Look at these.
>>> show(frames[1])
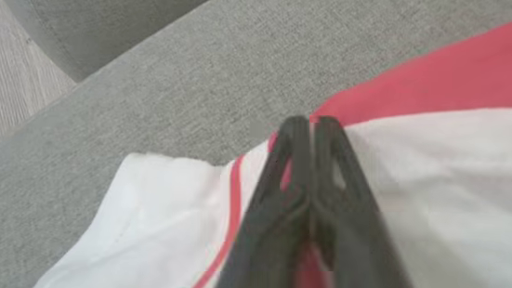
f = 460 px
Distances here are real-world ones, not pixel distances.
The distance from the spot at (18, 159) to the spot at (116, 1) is 0.15 meters.
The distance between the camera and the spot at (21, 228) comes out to 0.17 meters.
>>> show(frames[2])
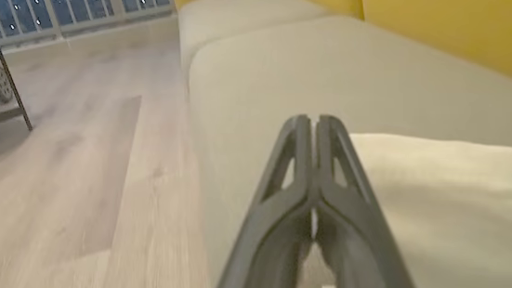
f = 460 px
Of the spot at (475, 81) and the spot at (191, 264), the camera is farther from the spot at (191, 264).
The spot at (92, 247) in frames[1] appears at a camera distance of 0.15 meters.
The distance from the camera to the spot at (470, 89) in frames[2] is 0.70 meters.
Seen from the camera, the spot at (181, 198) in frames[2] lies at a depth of 1.25 meters.
